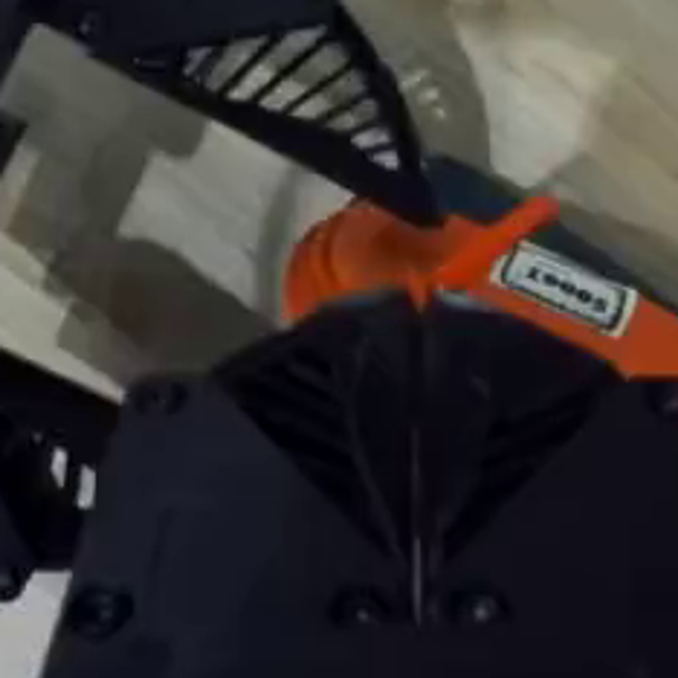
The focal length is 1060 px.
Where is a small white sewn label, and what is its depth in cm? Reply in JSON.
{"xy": [534, 270], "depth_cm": 27.4}
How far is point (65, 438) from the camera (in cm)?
22.2
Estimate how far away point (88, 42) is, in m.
0.210
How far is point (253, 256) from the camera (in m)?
0.331
